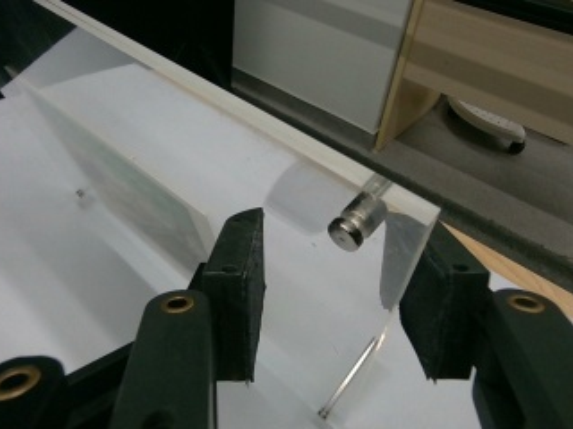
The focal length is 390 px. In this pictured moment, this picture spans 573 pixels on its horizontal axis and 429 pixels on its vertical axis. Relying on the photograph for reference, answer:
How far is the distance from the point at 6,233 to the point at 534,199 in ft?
5.308

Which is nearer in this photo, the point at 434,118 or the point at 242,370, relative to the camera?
the point at 242,370

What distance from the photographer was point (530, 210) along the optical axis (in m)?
1.401

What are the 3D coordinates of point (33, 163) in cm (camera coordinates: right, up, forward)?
(-27.7, 5.6, 42.9)

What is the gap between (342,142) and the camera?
161.6 cm

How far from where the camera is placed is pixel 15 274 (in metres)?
0.327

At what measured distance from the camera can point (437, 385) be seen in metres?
0.287

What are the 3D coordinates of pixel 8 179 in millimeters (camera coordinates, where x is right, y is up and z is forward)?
(-289, 36, 407)

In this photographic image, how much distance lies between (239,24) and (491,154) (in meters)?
1.209

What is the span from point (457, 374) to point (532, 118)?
53.98 inches

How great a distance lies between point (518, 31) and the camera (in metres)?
1.091

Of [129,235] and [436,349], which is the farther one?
[129,235]

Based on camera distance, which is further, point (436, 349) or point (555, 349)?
point (436, 349)

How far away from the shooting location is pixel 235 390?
273mm

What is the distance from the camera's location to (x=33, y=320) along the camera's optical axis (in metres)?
0.298

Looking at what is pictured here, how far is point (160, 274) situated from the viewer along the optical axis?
1.108 feet

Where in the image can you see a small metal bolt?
(355, 222)

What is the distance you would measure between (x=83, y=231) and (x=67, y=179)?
83mm
